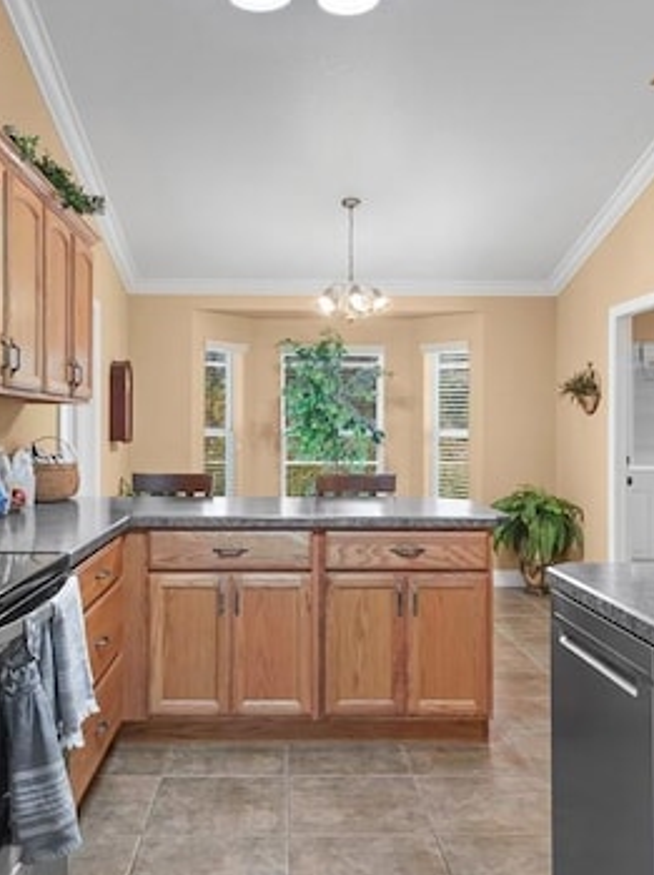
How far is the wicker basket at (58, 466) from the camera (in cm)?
372.7
